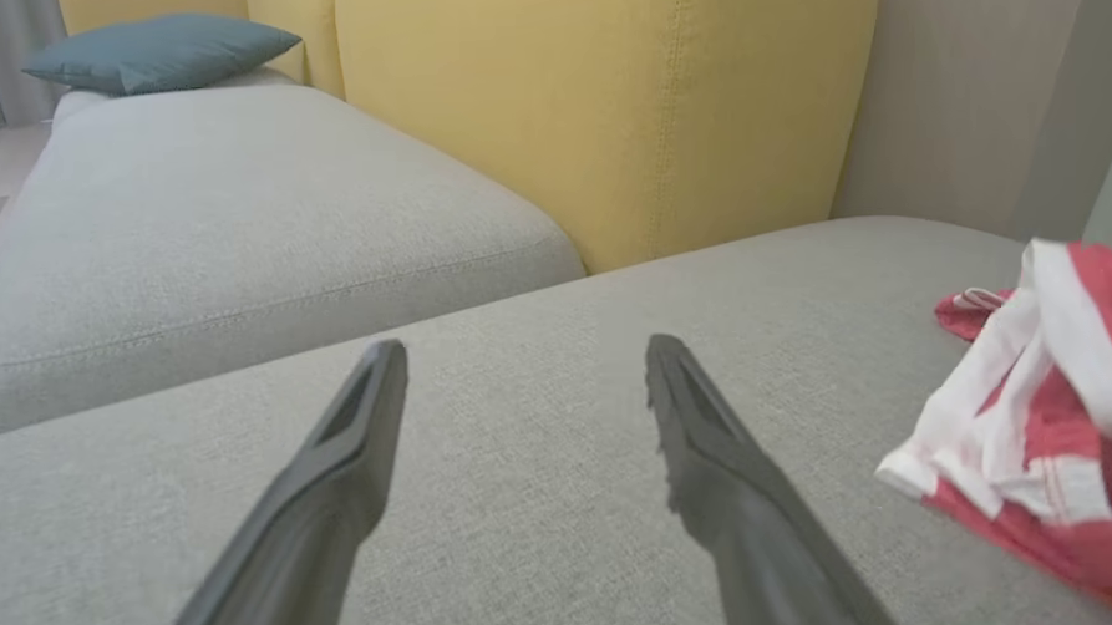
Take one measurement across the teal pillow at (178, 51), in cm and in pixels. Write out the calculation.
True size ≈ 66.0 cm
Opposite edges: (23, 67), (299, 40)
Apparent size = √((299 − 23)² + (67 − 40)²) = 277 px
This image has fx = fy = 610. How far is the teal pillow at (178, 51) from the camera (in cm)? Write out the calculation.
Distance = focal length × true size / apparent size = 610 × 66.0 / 277 = 145.3 cm
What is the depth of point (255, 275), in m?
0.506
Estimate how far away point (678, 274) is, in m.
0.442
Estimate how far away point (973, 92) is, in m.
0.608
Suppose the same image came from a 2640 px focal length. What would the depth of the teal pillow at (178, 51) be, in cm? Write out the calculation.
Distance = focal length × true size / apparent size = 2640 × 66.0 / 277 = 629.0 cm
